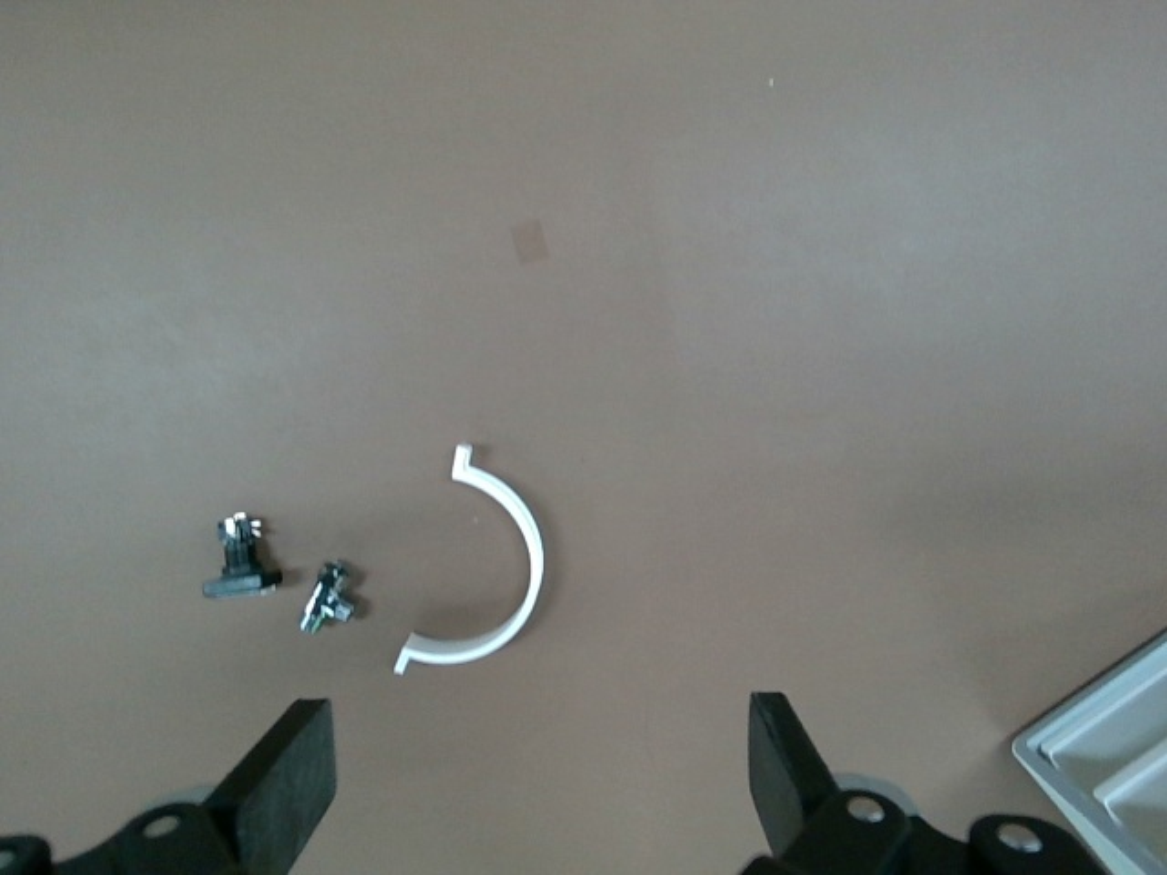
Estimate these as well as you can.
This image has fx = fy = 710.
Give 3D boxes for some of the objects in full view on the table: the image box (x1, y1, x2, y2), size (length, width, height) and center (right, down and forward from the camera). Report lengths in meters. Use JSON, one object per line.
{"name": "black metal connector", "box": [202, 512, 283, 598], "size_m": [0.064, 0.057, 0.021], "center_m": [-0.278, 0.095, 0.576]}

